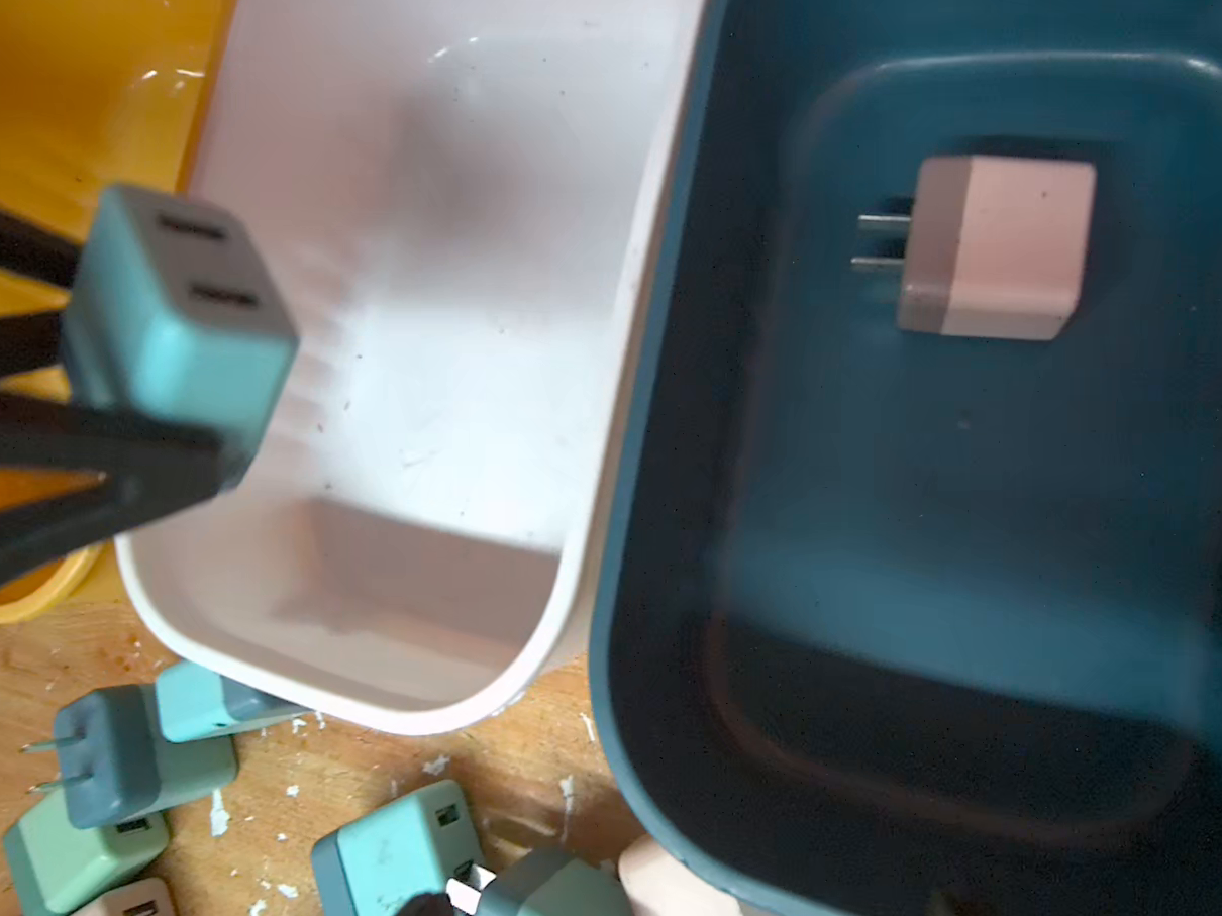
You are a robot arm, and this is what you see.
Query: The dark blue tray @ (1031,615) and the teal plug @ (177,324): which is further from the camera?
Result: dark blue tray
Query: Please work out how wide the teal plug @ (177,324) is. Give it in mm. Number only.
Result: 47
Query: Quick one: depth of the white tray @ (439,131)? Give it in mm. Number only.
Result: 275
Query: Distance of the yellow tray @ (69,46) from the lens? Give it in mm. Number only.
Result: 301
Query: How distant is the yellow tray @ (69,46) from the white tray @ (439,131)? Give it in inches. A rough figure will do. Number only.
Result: 7
